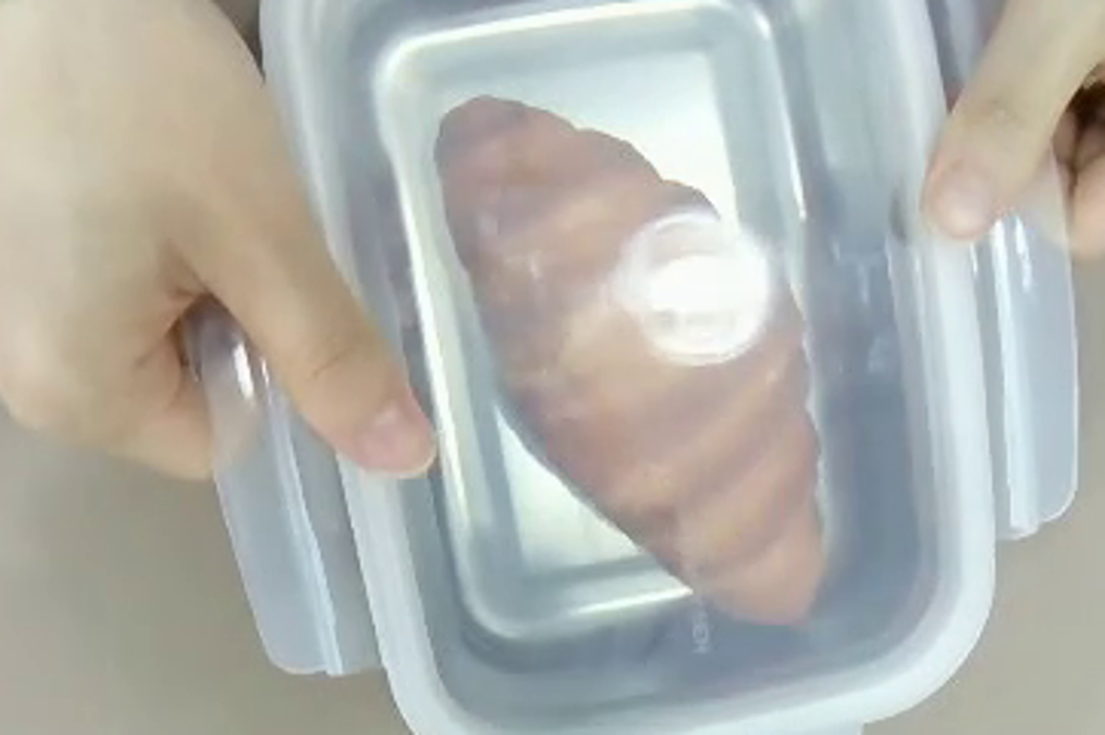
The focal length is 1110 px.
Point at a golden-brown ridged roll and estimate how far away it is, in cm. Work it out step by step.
Location: (642, 327)
Opposite edges: (573, 127), (744, 616)
Size in pixels = √((744 - 573)² + (616 - 127)²) = 518 px
Real size ≈ 12.4 cm
Depth = focal length × real size / size in pixels = 1110 × 12.4 / 518 = 26.6 cm
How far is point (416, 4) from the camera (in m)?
0.24
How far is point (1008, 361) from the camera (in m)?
0.23
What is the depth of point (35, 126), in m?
0.16
